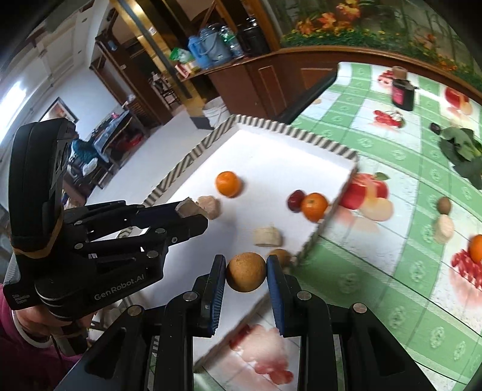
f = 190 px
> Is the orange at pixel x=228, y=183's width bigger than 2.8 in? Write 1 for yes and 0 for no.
0
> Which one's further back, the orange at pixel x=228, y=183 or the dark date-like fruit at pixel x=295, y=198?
The orange
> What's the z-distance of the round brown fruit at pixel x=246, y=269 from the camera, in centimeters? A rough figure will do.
Approx. 11 cm
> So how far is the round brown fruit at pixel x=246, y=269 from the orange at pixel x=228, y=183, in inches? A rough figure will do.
Approx. 6 in
